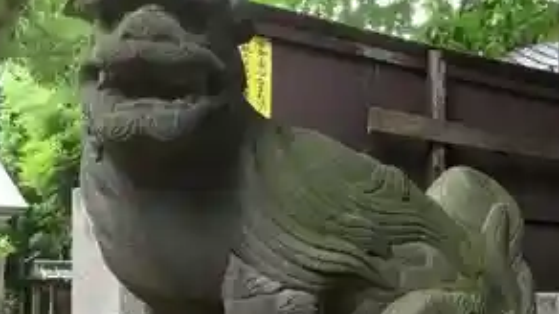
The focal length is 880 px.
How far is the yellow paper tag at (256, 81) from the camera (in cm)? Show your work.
Opposite edges: (255, 35), (259, 112)
Actual size ≈ 23.2 cm
Size in the image = sqrt((259 - 255)^2 + (112 - 35)^2) = 77 px
Depth = focal length * actual size / size in the image = 880 * 23.2 / 77 = 265.1 cm
